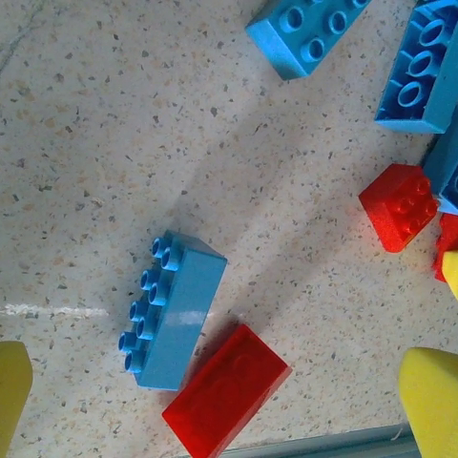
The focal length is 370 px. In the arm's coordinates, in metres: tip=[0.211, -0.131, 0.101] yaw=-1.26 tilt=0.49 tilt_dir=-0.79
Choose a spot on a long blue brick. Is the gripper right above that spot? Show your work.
Long blue brick: pixel (172, 309)
Where the gripper would land: (130, 257)
Offset right in the picture ≈ 0.010 m
Offset up in the picture ≈ -0.015 m
Picture right, in the arm's axes = (cos(yaw), sin(yaw)) = (cos(-1.26), sin(-1.26)) = (0.306, -0.952)
Picture up, in the arm's axes = (-sin(yaw), cos(yaw)) = (0.952, 0.306)
Move = offset right × picture right + offset up × picture up = 0.010 × (0.306, -0.952) + (-0.015) × (0.952, 0.306) = (-0.011, -0.014) m
New position = tip + move = (0.211, -0.131) + (-0.011, -0.014) = (0.200, -0.145) m
Distance to move = √((-0.011)² + (-0.014)²) = 0.018 m
Lined up (within 0.02 m)? 0.018 < 0.02, so yes
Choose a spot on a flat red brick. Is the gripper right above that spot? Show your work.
Flat red brick: pixel (226, 389)
Where the gripper would land: (130, 257)
Offset right in the picture ≈ 0.040 m
Offset up in the picture ≈ -0.069 m
Picture right, in the arm's axes = (cos(yaw), sin(yaw)) = (cos(-1.26), sin(-1.26)) = (0.306, -0.952)
Picture up, in the arm's axes = (-sin(yaw), cos(yaw)) = (0.952, 0.306)
Move = offset right × picture right + offset up × picture up = 0.040 × (0.306, -0.952) + (-0.069) × (0.952, 0.306) = (-0.053, -0.059) m
New position = tip + move = (0.211, -0.131) + (-0.053, -0.059) = (0.158, -0.190) m
Distance to move = √((-0.053)² + (-0.059)²) = 0.079 m
Lined up (within 0.02 m)? 0.079 ≥ 0.02, so no
